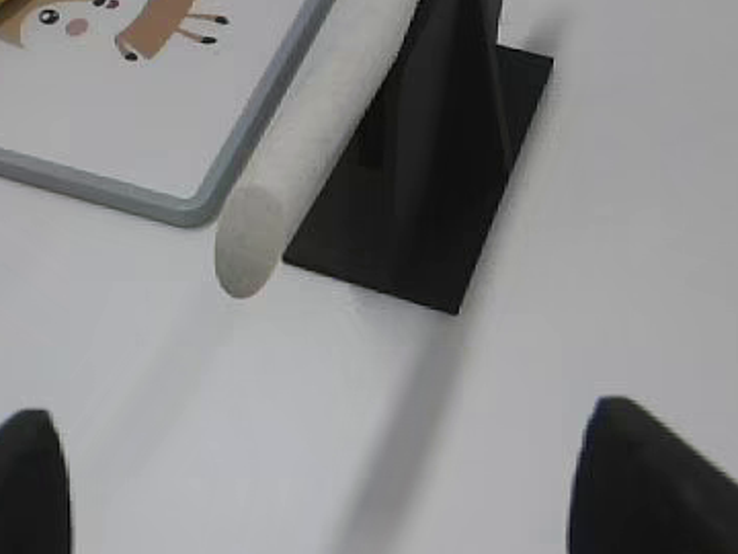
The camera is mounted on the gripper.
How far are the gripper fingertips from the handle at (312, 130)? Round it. around 0.16 metres
